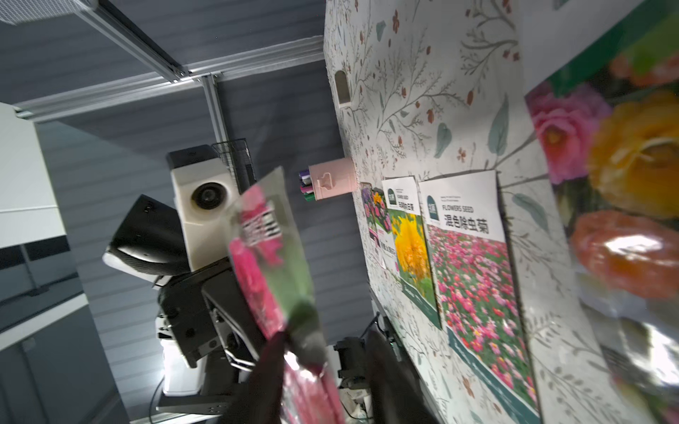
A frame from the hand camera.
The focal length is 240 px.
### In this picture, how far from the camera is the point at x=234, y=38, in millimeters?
654 mm

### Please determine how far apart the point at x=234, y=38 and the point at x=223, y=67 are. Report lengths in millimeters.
101 mm

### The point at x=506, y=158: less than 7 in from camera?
yep

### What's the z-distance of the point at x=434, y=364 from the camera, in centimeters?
32.9 cm

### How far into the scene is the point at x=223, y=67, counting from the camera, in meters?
0.725 m

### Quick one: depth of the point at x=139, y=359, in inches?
31.9 in

